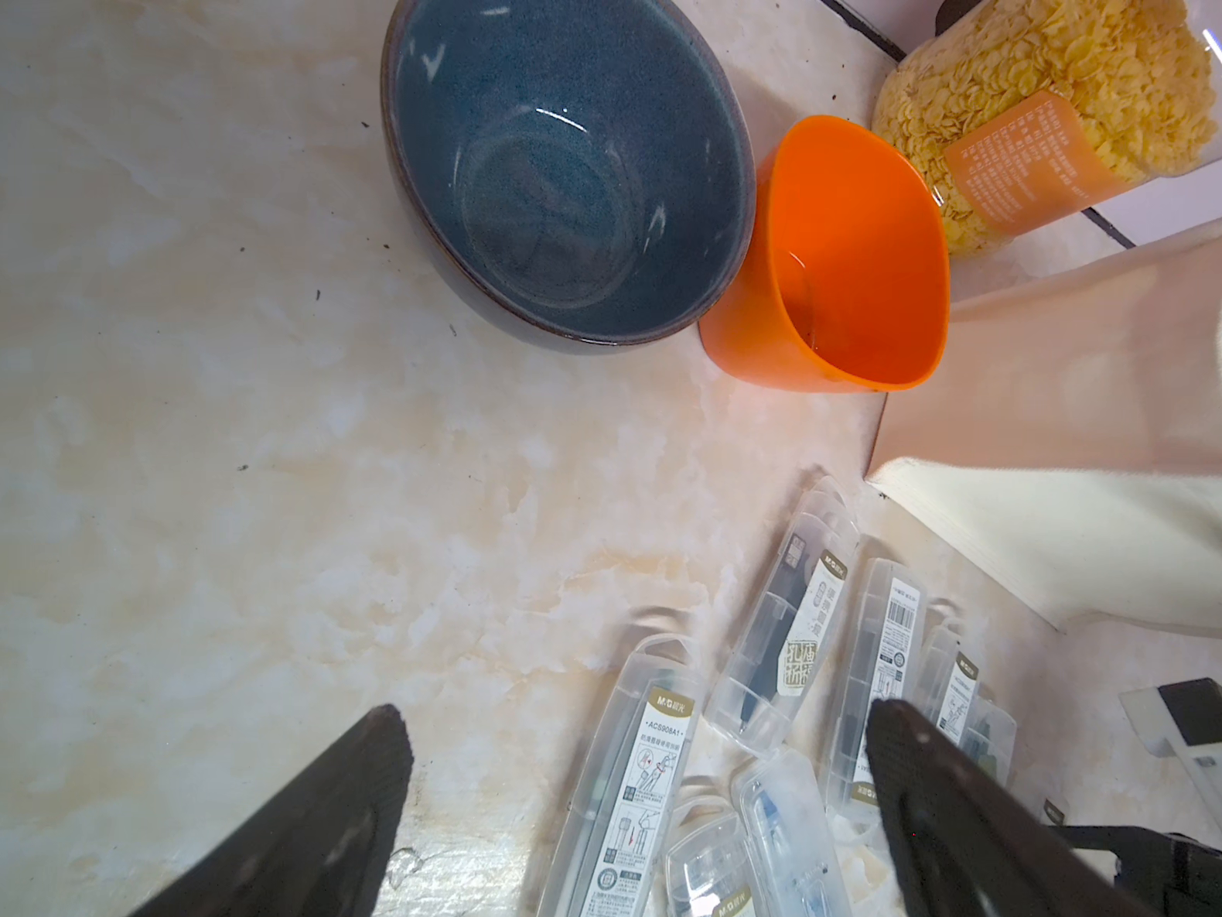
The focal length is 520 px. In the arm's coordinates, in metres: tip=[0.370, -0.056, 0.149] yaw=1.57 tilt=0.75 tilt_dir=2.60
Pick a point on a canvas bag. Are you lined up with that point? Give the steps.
Canvas bag: pixel (1129, 449)
Spot straight below the gripper: (491, 625)
Gap right in the picture ≈ 0.240 m
Gap up in the picture ≈ 0.067 m
Picture right, in the arm's axes = (cos(yaw), sin(yaw)) = (cos(1.57), sin(1.57)) = (0.001, 1.000)
Picture up, in the arm's axes = (-sin(yaw), cos(yaw)) = (-1.000, 0.001)
Move = gap right × picture right + gap up × picture up = 0.240 × (0.001, 1.000) + 0.067 × (-1.000, 0.001) = (-0.067, 0.240) m
New position = tip + move = (0.370, -0.056) + (-0.067, 0.240) = (0.303, 0.184) m
Distance to move = √((-0.067)² + 0.240²) = 0.249 m
Lined up (within 0.02 m)? 0.249 ≥ 0.02, so no
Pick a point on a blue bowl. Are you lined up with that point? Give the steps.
Blue bowl: pixel (561, 111)
Spot straight below the gripper: (491, 625)
Gap right in the picture ≈ 0.017 m
Gap up in the picture ≈ 0.209 m
Picture right, in the arm's axes = (cos(yaw), sin(yaw)) = (cos(1.57), sin(1.57)) = (0.001, 1.000)
Picture up, in the arm's axes = (-sin(yaw), cos(yaw)) = (-1.000, 0.001)
Move = gap right × picture right + gap up × picture up = 0.017 × (0.001, 1.000) + 0.209 × (-1.000, 0.001) = (-0.209, 0.017) m
New position = tip + move = (0.370, -0.056) + (-0.209, 0.017) = (0.161, -0.039) m
Distance to move = √((-0.209)² + 0.017²) = 0.210 m
Lined up (within 0.02 m)? 0.210 ≥ 0.02, so no
